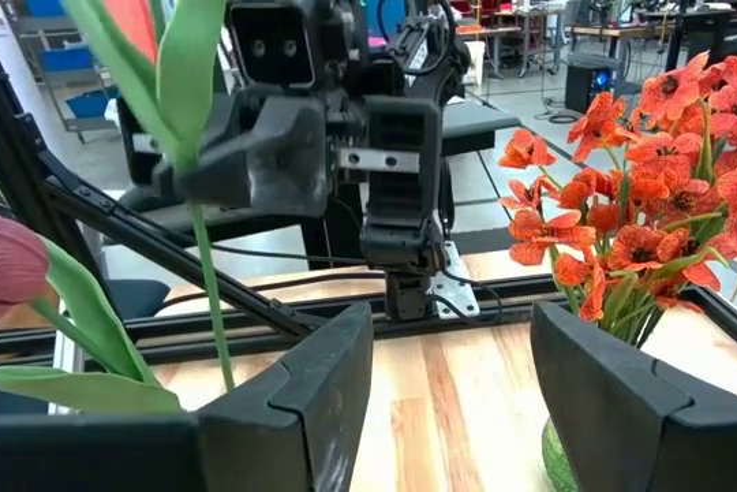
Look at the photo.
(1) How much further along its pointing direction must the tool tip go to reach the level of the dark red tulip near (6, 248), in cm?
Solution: Approx. 1.9 cm.
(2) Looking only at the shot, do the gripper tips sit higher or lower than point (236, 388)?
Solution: The gripper tips are higher in the shot.
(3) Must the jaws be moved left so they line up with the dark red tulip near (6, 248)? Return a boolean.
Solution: True
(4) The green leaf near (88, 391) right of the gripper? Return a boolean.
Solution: False
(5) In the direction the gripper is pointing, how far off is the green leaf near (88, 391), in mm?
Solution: Around 33 mm to go.
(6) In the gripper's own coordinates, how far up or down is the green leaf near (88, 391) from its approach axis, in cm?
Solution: Move the gripper 4.9 cm down.
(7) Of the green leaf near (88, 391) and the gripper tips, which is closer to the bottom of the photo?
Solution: The green leaf near (88, 391) is nearer the bottom of the photo than the gripper tips.
